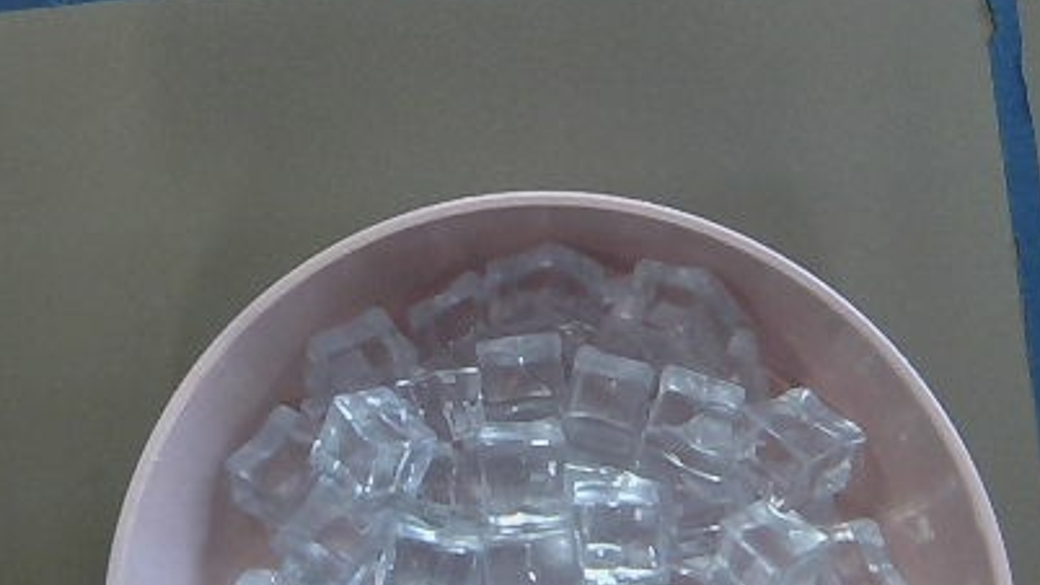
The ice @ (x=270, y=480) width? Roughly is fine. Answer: 2 cm
